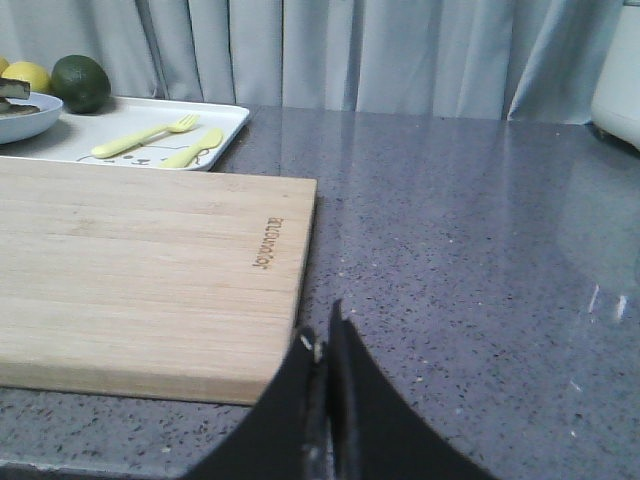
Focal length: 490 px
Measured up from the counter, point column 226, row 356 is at 0.016 meters.
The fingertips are 0.083 meters off the counter.
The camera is 0.162 meters above the counter.
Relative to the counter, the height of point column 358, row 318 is 0.000 meters.
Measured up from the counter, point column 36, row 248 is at 0.016 meters.
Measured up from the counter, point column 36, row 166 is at 0.016 meters.
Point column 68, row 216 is 0.016 meters above the counter.
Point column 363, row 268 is 0.000 meters above the counter.
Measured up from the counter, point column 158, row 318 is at 0.016 meters.
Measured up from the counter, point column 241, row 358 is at 0.016 meters.
